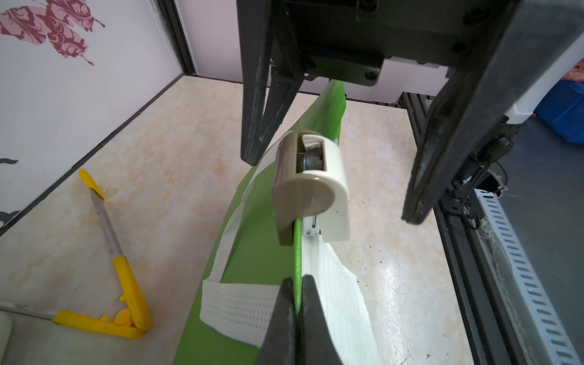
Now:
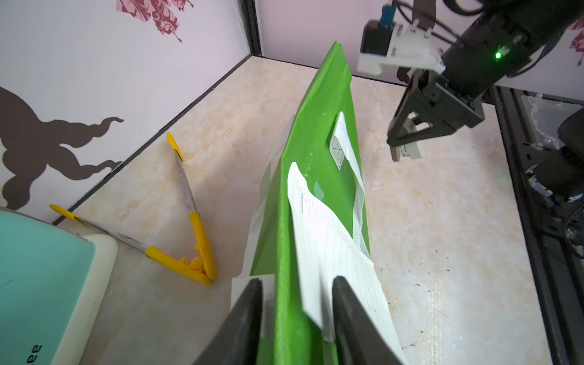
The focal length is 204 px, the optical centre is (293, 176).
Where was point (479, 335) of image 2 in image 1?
[409, 315]
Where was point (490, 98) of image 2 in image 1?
[403, 103]
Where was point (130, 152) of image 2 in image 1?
[30, 198]
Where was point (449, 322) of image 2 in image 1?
[385, 310]
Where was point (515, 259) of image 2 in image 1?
[431, 240]
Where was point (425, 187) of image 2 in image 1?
[357, 188]
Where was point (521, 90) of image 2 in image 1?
[424, 95]
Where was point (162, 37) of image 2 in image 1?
[65, 61]
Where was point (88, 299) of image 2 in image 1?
out of view
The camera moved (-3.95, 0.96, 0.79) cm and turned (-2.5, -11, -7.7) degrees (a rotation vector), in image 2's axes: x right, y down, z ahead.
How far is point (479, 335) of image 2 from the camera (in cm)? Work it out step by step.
Match in image 1: (409, 315)
Lens distortion: small, but non-square pixels can throw off triangulation
Depth by eye ≈ 24.9 cm
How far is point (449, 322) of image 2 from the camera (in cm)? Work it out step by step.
Match in image 1: (385, 310)
Lens distortion: small, but non-square pixels can throw off triangulation
Depth by eye ≈ 25.7 cm
